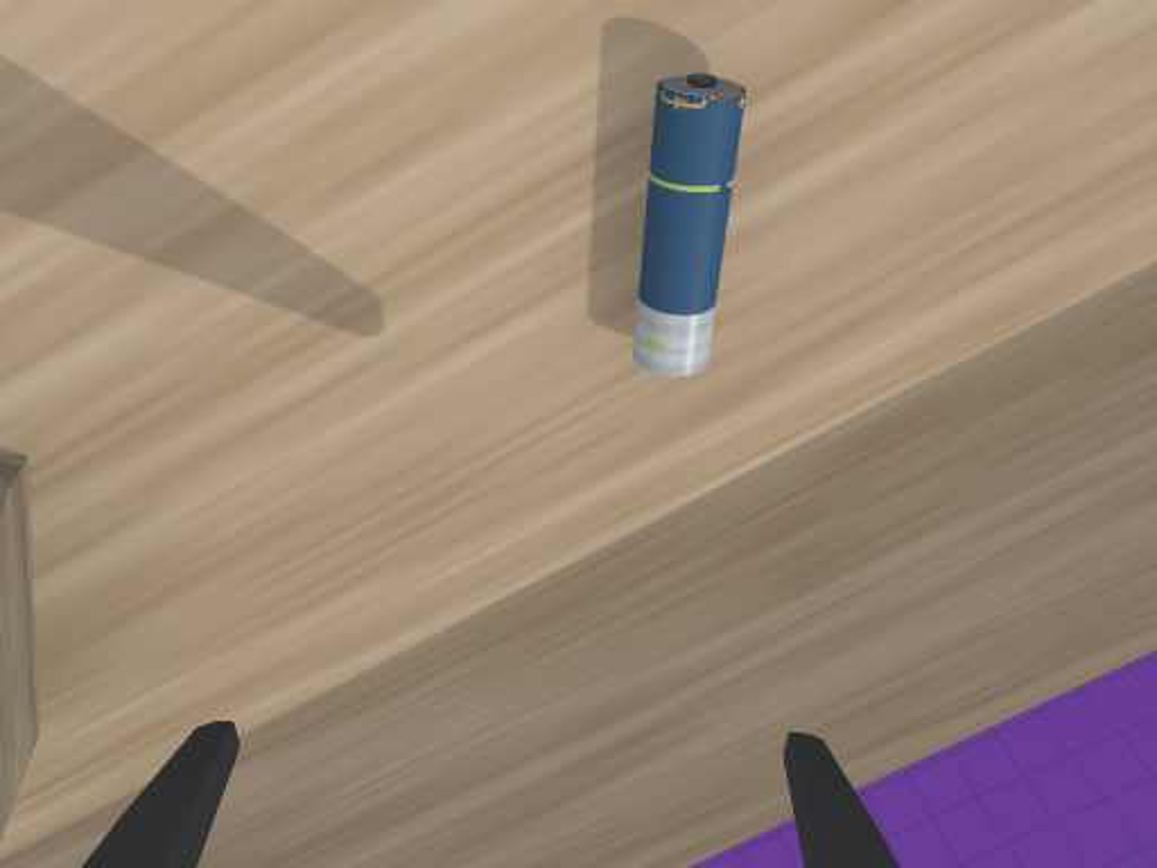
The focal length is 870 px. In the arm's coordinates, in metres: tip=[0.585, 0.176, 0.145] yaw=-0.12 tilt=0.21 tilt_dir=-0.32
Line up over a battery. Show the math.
Battery: at (685, 220)
Spot straight below the gripper: (473, 496)
Error right in the picture ~ 0.037 m
Error up in the picture ~ 0.065 m
Picture right, in the arm's axes = (cos(yaw), sin(yaw)) = (cos(-0.12), sin(-0.12)) = (0.993, -0.120)
Picture up, in the arm's axes = (-sin(yaw), cos(yaw)) = (0.120, 0.993)
Move = error right * picture right + error up * picture up = 0.037 * (0.993, -0.120) + 0.065 * (0.120, 0.993) = (0.045, 0.060) m
New position = tip + move = (0.585, 0.176) + (0.045, 0.060) = (0.630, 0.236) m
Distance to move = sqrt(0.045**2 + 0.060**2) = 0.075 m
Lined up already (within 0.02 m)? 0.075 >= 0.02, so no
